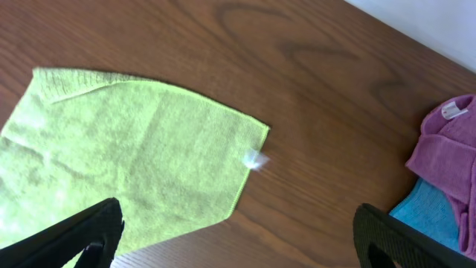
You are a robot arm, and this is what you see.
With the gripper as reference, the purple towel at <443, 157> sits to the right.
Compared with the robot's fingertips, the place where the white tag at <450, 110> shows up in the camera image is higher.
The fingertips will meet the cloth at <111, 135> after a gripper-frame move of 0.160 meters to the left, 0.059 meters down and 0.205 meters forward.
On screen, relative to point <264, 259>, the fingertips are higher.
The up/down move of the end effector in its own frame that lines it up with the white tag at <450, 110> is 0.035 meters down.
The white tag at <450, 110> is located 0.371 meters from the end effector's fingertips.
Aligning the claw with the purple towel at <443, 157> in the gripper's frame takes 0.268 meters to the right and 0.086 meters down.
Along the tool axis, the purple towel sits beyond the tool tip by 0.198 meters.
